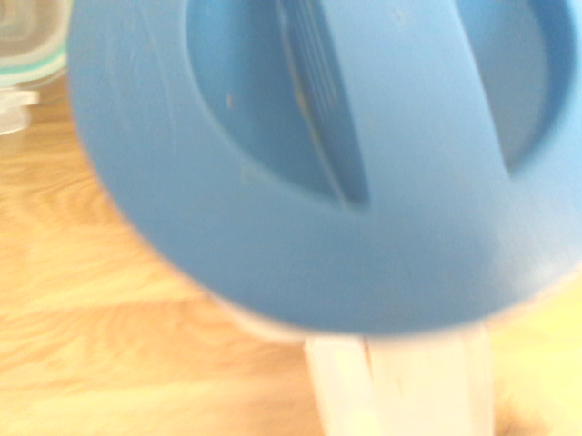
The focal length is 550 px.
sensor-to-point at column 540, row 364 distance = 35.3 cm
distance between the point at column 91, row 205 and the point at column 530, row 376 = 29.7 cm
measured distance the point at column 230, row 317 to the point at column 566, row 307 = 21.8 cm
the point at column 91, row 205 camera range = 35.0 cm
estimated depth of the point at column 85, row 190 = 35.2 cm
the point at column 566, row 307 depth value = 36.3 cm
